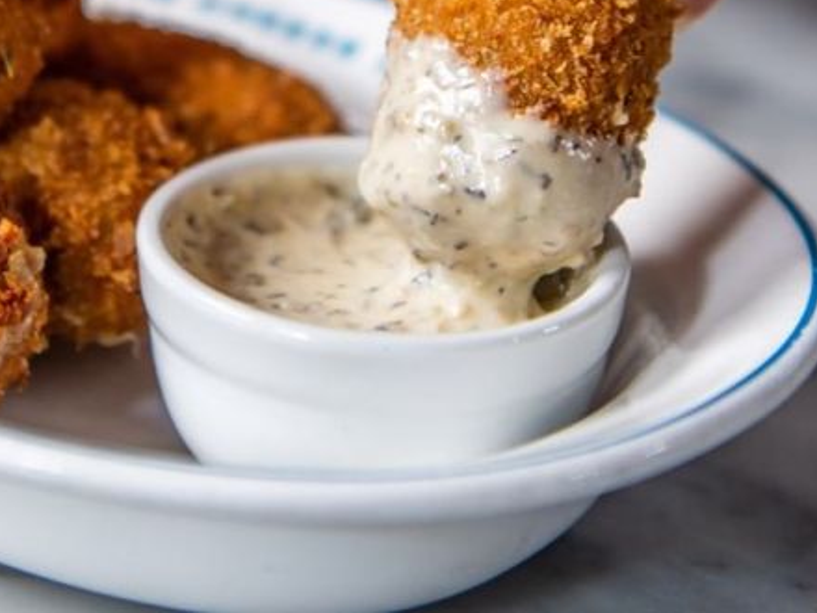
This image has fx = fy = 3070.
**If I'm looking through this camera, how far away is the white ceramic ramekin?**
Somewhere near 414 millimetres.

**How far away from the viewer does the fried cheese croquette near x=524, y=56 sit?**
430 millimetres.

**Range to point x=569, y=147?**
It's about 427 millimetres away.

